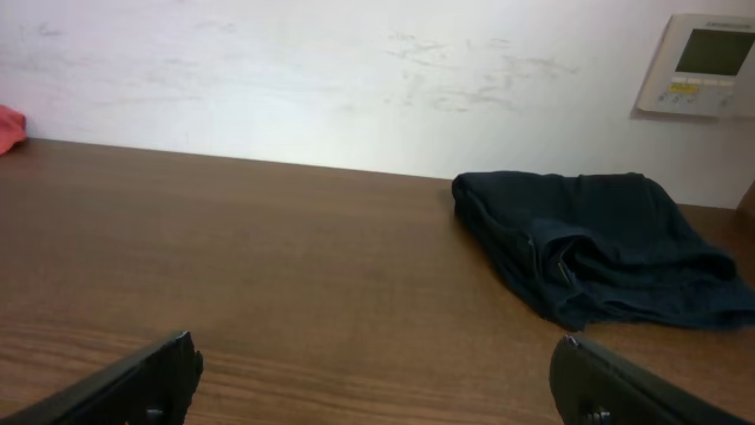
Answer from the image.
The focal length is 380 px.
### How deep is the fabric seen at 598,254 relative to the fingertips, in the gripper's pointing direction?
24.9 centimetres

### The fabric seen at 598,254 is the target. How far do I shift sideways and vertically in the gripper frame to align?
Right: 21.7 centimetres; down: 12.1 centimetres

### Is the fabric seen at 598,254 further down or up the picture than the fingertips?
Up

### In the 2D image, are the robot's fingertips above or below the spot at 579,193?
Below

